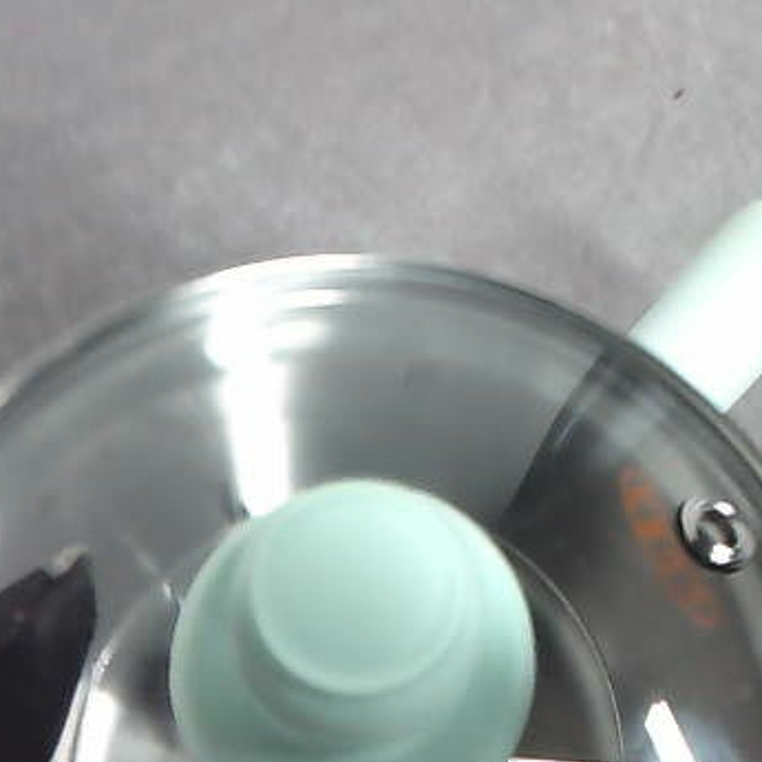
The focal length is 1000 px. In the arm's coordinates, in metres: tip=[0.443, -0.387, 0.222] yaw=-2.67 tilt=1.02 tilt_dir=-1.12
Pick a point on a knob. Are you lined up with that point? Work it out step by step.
Knob: at (354, 659)
Going straight down, the gripper lands at: (455, 577)
Offset right in the image ≈ -0.012 m
Offset up in the image ≈ -0.011 m
Image right, in the arm's axes = (cos(yaw), sin(yaw)) = (cos(-2.67), sin(-2.67)) = (-0.891, -0.454)
Image up, in the arm's axes = (-sin(yaw), cos(yaw)) = (0.454, -0.891)
Move = offset right * image right + offset up * image up = -0.012 * (-0.891, -0.454) + (-0.011) * (0.454, -0.891) = (0.006, 0.015) m
Target = tip + move = (0.443, -0.387) + (0.006, 0.015) = (0.449, -0.372) m
Length of the move = sqrt(0.006^2 + 0.015^2) = 0.016 m
Lined up (within 0.02 m)? 0.016 < 0.02, so yes
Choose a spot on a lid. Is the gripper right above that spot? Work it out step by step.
Lid: at (652, 471)
Going straight down, the gripper lands at: (455, 577)
Offset right in the image ≈ 0.037 m
Offset up in the image ≈ 0.040 m
Image right, in the arm's axes = (cos(yaw), sin(yaw)) = (cos(-2.67), sin(-2.67)) = (-0.891, -0.454)
Image up, in the arm's axes = (-sin(yaw), cos(yaw)) = (0.454, -0.891)
Move = offset right * image right + offset up * image up = 0.037 * (-0.891, -0.454) + 0.040 * (0.454, -0.891) = (-0.015, -0.052) m
Target = tip + move = (0.443, -0.387) + (-0.015, -0.052) = (0.428, -0.439) m
Length of the move = sqrt((-0.015)^2 + (-0.052)^2) = 0.054 m
Lined up (within 0.02 m)? 0.054 >= 0.02, so no
